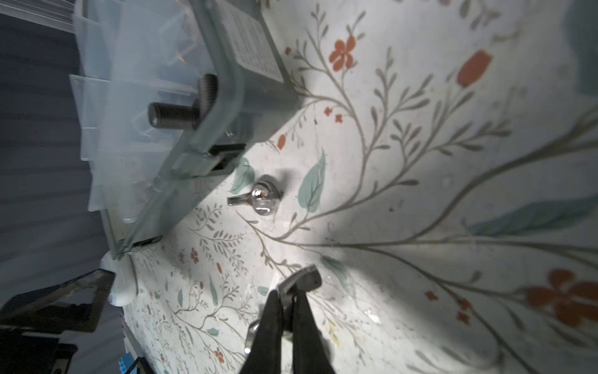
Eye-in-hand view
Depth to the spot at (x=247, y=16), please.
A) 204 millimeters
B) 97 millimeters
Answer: B)
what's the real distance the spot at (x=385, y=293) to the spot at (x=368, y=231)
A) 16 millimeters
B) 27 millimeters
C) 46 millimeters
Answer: B)
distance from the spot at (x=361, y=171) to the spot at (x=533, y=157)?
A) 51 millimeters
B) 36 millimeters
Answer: A)
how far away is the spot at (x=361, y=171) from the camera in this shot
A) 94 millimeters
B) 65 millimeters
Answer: A)
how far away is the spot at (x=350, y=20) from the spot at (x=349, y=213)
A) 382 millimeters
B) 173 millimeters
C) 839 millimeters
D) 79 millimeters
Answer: D)
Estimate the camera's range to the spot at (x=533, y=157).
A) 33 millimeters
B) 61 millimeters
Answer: B)
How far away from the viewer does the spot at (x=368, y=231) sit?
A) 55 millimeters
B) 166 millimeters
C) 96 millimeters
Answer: C)
